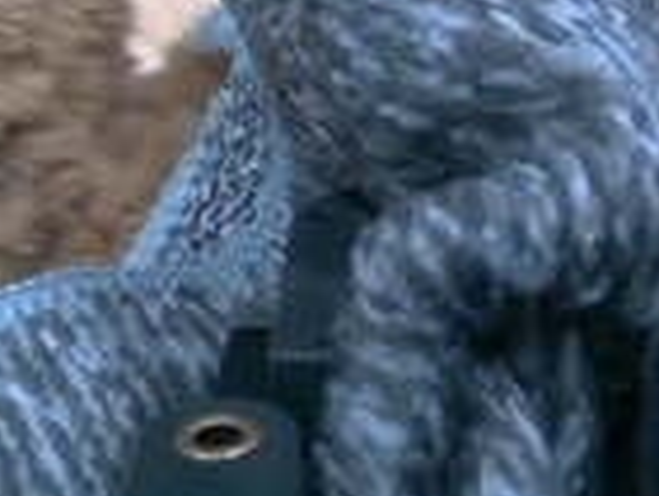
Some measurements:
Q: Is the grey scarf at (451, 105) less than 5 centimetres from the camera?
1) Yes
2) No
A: 2
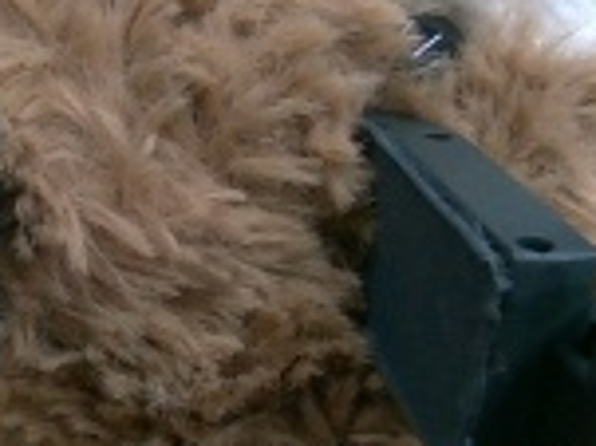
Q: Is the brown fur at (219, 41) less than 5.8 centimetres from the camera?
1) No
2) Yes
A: 1
